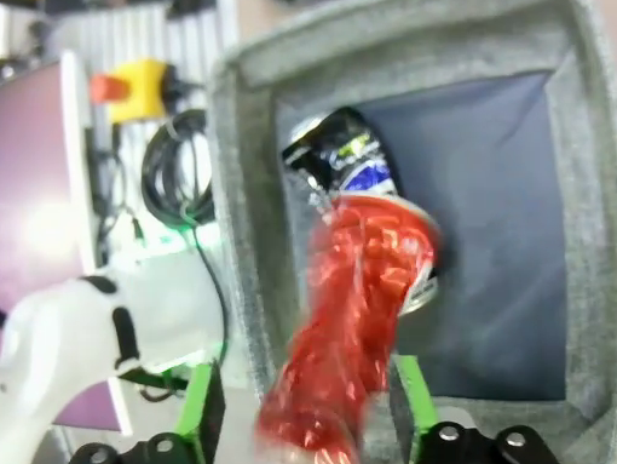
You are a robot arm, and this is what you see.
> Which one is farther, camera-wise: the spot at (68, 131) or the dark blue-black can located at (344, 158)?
the spot at (68, 131)
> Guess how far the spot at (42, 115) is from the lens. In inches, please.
23.2 in
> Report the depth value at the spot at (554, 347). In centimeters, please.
23.9 cm
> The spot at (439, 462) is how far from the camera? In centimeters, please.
8.5 cm
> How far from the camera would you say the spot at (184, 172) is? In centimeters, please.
54.1 cm
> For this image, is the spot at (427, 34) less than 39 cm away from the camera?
yes
